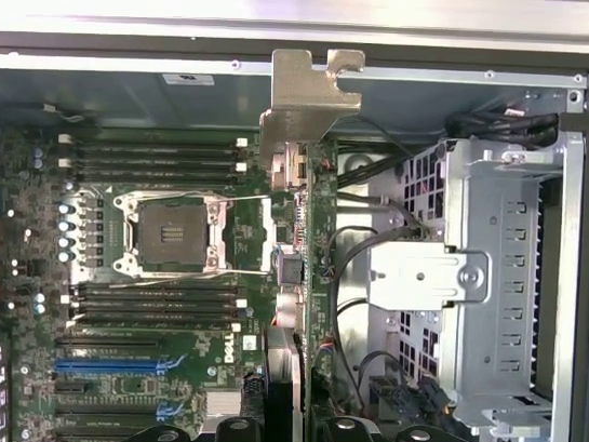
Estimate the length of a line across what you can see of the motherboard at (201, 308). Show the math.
Physical size ≈ 28.6 cm
Edges: (0, 308), (328, 308)
Apparent size = 328 − 0 = 328 px
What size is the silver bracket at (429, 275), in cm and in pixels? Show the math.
Physical size ≈ 8.2 cm
Edges: (371, 274), (486, 277)
Apparent size = √((486 − 371)² + (277 − 274)²) = 115 px
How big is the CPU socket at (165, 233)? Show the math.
Physical size ≈ 8.6 cm
Edges: (124, 233), (222, 235)
Apparent size = √((222 − 124)² + (235 − 233)²) = 98 px
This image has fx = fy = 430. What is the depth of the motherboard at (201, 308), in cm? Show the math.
Depth = focal length × physical size ÷ apparent size = 430 × 28.6 ÷ 328 = 37.5 cm
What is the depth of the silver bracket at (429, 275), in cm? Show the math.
Depth = focal length × physical size ÷ apparent size = 430 × 8.2 ÷ 115 = 30.7 cm
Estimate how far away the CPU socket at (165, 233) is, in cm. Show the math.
Depth = focal length × physical size ÷ apparent size = 430 × 8.6 ÷ 98 = 37.7 cm
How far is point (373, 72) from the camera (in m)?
0.23
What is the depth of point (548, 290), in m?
0.30
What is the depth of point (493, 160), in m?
0.24
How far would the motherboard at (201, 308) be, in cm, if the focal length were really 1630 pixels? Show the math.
Depth = focal length × physical size ÷ apparent size = 1630 × 28.6 ÷ 328 = 142.1 cm
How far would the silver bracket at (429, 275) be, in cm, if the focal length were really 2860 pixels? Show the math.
Depth = focal length × physical size ÷ apparent size = 2860 × 8.2 ÷ 115 = 203.9 cm
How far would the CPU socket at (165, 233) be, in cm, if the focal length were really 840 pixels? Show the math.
Depth = focal length × physical size ÷ apparent size = 840 × 8.6 ÷ 98 = 73.7 cm
